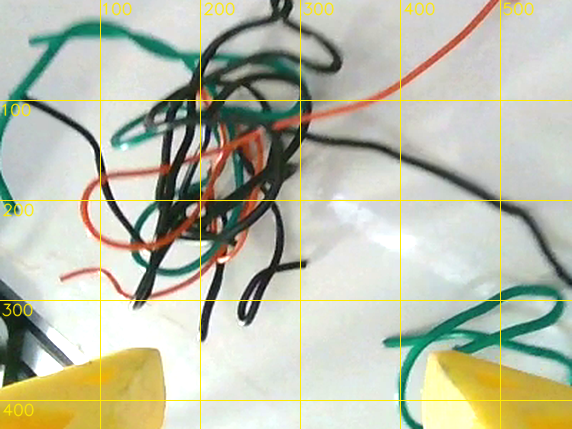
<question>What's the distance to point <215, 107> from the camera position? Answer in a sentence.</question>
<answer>The camera is 17.3 cm from point <215, 107>.</answer>
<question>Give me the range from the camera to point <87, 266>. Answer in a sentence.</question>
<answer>It's about 26.5 cm away.</answer>
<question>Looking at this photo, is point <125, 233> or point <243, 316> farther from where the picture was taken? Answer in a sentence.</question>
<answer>It would be point <125, 233>.</answer>
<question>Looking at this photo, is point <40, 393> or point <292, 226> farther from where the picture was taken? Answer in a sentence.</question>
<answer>Point <292, 226> is further.</answer>
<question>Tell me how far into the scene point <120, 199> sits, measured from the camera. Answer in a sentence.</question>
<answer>It's 24.1 cm away.</answer>
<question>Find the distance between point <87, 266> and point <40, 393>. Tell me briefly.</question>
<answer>19.8 cm</answer>
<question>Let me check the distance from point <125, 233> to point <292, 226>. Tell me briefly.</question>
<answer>Roughly 8.7 cm.</answer>
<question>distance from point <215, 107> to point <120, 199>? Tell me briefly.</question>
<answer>~8.9 cm</answer>
